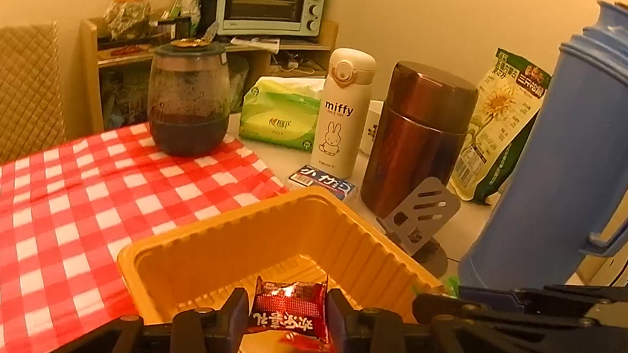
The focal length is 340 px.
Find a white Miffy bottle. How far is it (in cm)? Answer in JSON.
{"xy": [351, 72], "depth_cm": 39.6}
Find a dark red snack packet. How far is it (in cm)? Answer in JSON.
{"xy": [281, 306], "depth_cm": 14.8}
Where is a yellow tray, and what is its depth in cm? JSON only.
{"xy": [303, 235], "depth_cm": 35.2}
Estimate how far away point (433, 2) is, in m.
0.813
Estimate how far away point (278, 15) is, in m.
1.109
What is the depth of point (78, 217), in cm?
35.3
